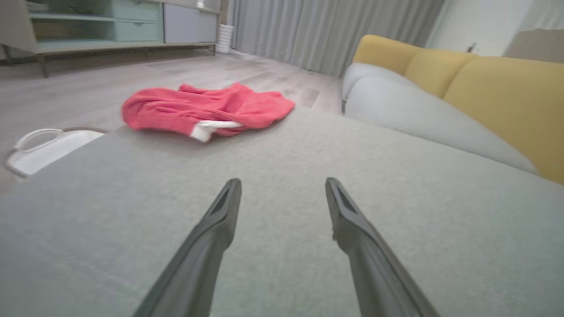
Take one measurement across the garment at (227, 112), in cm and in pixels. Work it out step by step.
Physical span: about 25.7 cm
Endpoints: (121, 115), (290, 111)
Span in pixels = sqrt((290 - 121)^2 + (115 - 111)^2) = 169 px
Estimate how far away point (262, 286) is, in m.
0.150
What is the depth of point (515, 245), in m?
0.216
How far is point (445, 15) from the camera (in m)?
2.649
